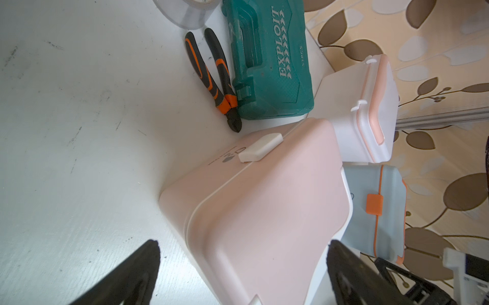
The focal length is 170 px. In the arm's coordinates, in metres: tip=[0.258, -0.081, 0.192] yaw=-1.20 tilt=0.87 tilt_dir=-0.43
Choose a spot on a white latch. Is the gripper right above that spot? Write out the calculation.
White latch: pixel (260, 146)
Going straight down, the gripper lands at: (218, 234)
Offset right in the picture ≈ 0.061 m
Offset up in the picture ≈ 0.062 m
Picture right, in the arm's axes = (cos(yaw), sin(yaw)) = (cos(-1.20), sin(-1.20)) = (0.362, -0.932)
Picture up, in the arm's axes = (-sin(yaw), cos(yaw)) = (0.932, 0.362)
Move = offset right × picture right + offset up × picture up = 0.061 × (0.362, -0.932) + 0.062 × (0.932, 0.362) = (0.080, -0.034) m
New position = tip + move = (0.258, -0.081) + (0.080, -0.034) = (0.338, -0.115) m
Distance to move = √(0.080² + (-0.034)²) = 0.087 m
Lined up (within 0.02 m)? 0.087 ≥ 0.02, so no
